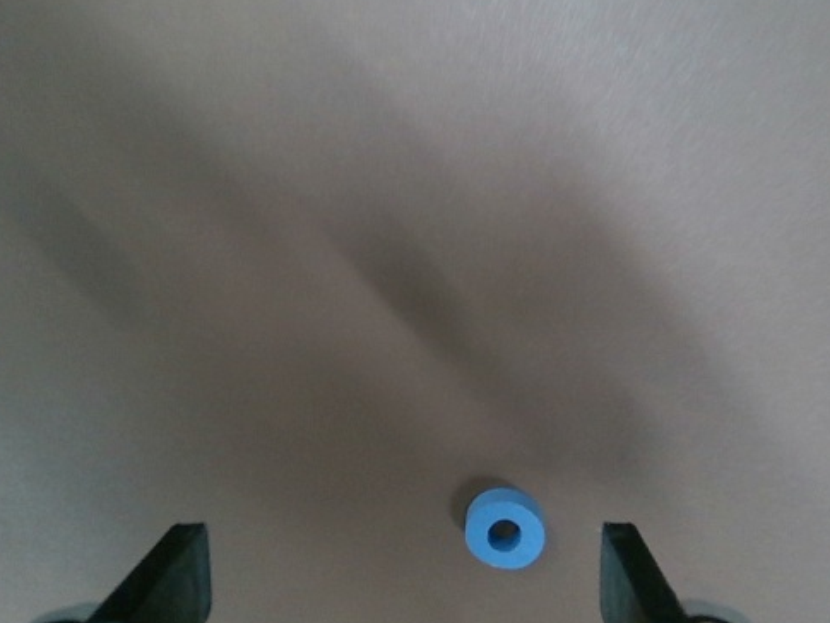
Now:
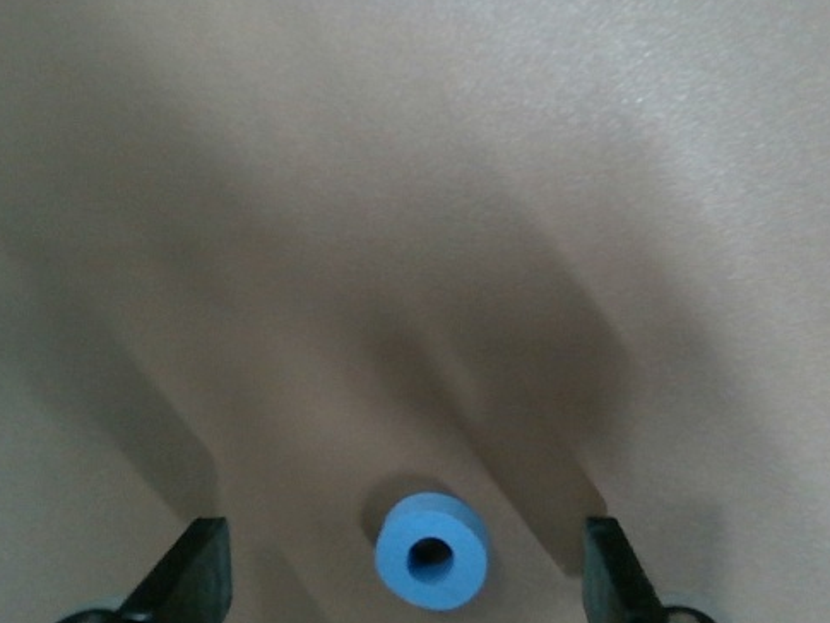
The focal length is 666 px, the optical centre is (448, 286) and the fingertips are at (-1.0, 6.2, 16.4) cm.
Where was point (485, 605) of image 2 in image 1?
[547, 562]
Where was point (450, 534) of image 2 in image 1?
[517, 516]
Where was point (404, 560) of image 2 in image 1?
[486, 537]
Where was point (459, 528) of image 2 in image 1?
[523, 511]
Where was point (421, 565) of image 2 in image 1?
[498, 539]
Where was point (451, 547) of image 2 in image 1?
[518, 525]
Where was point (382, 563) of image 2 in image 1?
[470, 540]
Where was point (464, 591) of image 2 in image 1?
[530, 554]
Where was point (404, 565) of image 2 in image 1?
[486, 540]
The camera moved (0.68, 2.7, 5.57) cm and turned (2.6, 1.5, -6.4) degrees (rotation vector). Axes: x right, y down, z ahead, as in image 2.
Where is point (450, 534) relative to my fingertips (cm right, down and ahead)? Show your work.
In image 1: (517, 516)
Lens distortion: small
Without the rotation = (517, 516) rotated by (-2.6, -1.5, 6.4) degrees = (472, 555)
Parallax in x = 472 - 450 = 22 px
Pixels from centre = 472 - 448 = 24 px
Depth = (focal length * move right - pixels from centre * move ahead) / parallax = (666 * 0.68 - 24 * 5.57) / 22 = (452.88 - 133.68) / 22 = 319.2 / 22 = 14.5 cm
Right of the camera = (x - centre x) * depth / focal length = (450 - 448) * 14.5 / 666 = 0.0 cm
Down from the camera = (y - centre y) * depth / focal length = (534 - 286) * 14.5 / 666 = 5.4 cm
From the fingertips = (right, down, depth) - fingertips = (0.0, 5.4, 14.5) - (-1.0, 6.2, 16.4) = (1.0, -0.8, -1.9) cm
If I closed now, would that point be between the fingertips? yes
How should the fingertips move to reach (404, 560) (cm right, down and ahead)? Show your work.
In image 1: (486, 537)
Lens distortion: small
Without the rotation = (486, 537) rotated by (-2.6, -1.5, 6.4) degrees = (439, 574)
Parallax in x = 439 - 404 = 35 px
Pixels from centre = 439 - 448 = -9 px
Depth = (focal length * move right - pixels from centre * move ahead) / parallax = (666 * 0.68 - (-9) * 5.57) / 35 = (452.88 - (-50.13)) / 35 = 503.01 / 35 = 14.4 cm
Right of the camera = (x - centre x) * depth / focal length = (404 - 448) * 14.4 / 666 = -1.0 cm
Down from the camera = (y - centre y) * depth / focal length = (560 - 286) * 14.4 / 666 = 5.9 cm
From the fingertips = (right, down, depth) - fingertips = (-1.0, 5.9, 14.4) - (-1.0, 6.2, 16.4) = (0.0, -0.3, -2.0) cm
If I closed now, would that point be between the fingertips? yes
